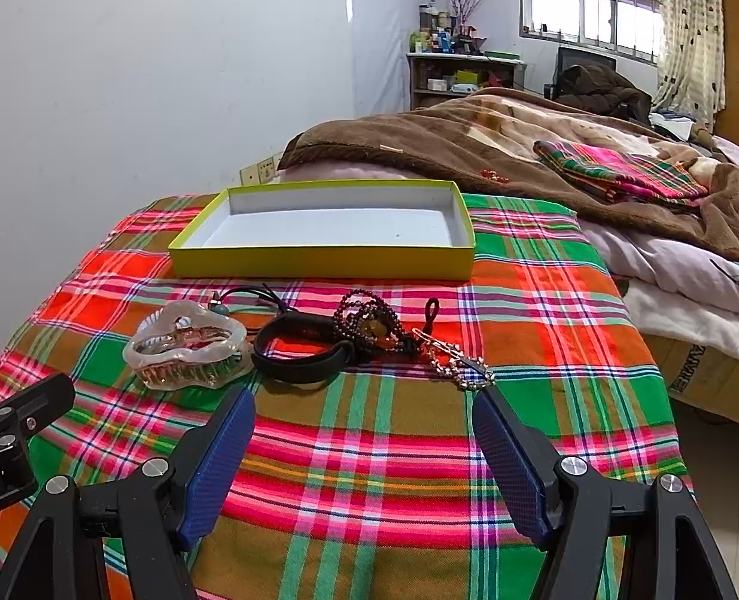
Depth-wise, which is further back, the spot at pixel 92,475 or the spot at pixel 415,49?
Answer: the spot at pixel 415,49
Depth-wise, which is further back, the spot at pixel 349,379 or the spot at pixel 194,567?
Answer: the spot at pixel 349,379
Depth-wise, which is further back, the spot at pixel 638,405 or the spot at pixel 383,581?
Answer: the spot at pixel 638,405
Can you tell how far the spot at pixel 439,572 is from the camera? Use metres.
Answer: 0.131 m
